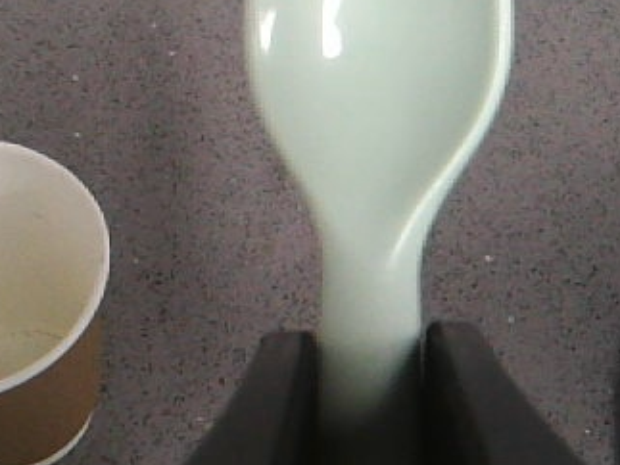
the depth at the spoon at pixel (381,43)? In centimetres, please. I'd say 12.6 cm.
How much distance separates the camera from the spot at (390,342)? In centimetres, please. Maybe 11.4 cm.
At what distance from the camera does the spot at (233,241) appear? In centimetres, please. It's about 45.7 cm away.
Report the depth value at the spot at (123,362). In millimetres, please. I'd estimate 422 mm.
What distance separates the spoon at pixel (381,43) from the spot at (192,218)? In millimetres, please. Approximately 342 mm.
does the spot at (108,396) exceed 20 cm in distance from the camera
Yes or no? yes
